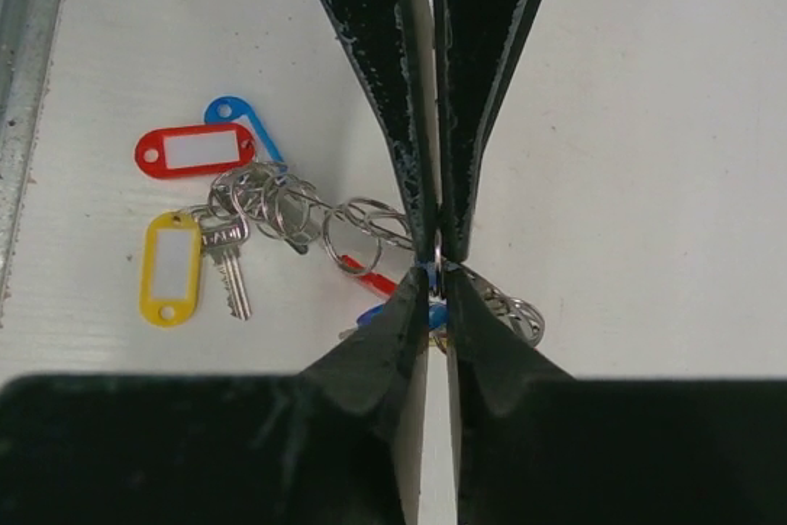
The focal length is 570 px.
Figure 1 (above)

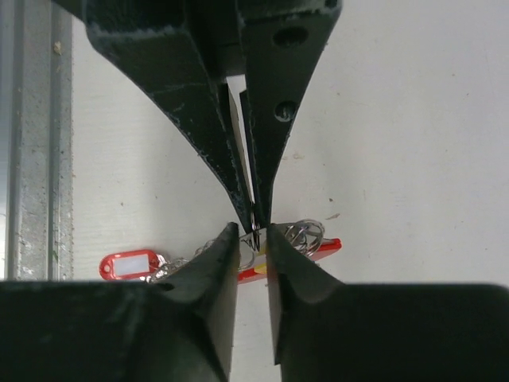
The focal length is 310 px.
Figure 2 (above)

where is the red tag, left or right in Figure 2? Left
